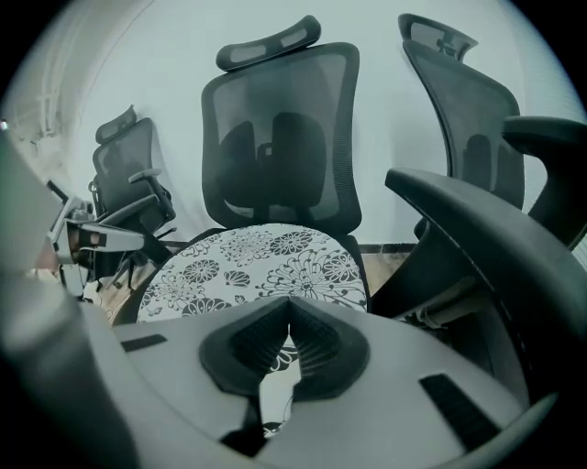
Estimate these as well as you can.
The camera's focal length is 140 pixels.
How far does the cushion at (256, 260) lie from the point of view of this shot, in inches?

10.7

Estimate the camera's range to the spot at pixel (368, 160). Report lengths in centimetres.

51.5

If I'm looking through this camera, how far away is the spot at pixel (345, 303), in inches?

5.5

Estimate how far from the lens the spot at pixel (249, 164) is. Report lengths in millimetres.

341

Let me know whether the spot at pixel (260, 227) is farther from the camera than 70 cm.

No

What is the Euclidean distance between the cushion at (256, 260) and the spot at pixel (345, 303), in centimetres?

18.8

